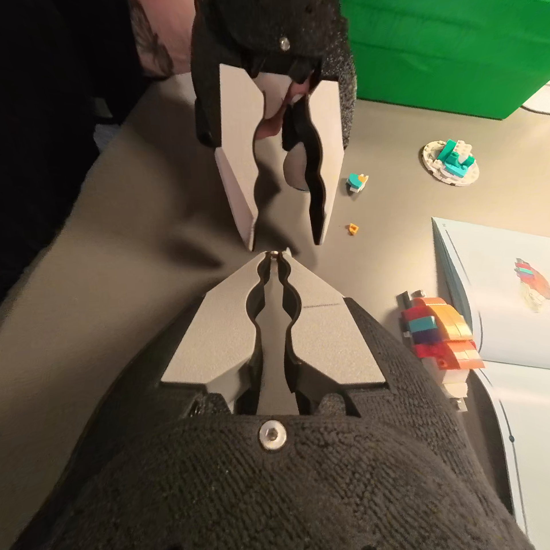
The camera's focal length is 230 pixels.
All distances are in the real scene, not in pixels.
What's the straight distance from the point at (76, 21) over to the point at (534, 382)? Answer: Approx. 421 mm
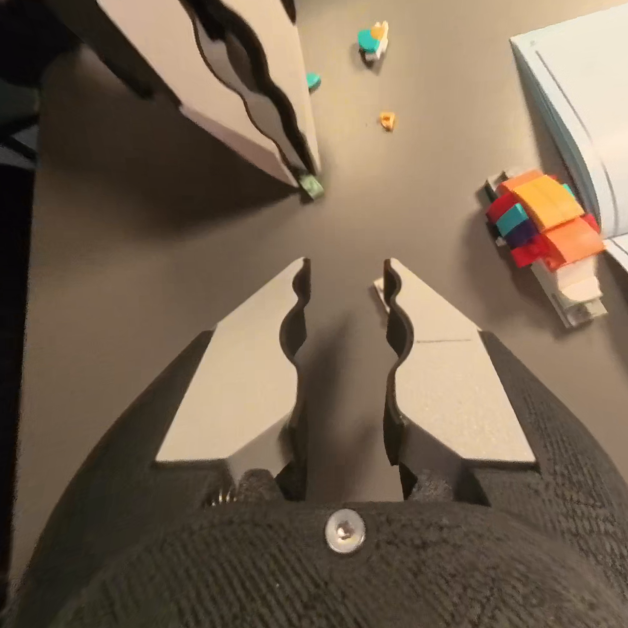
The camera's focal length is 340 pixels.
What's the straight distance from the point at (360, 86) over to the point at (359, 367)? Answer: Approx. 162 mm
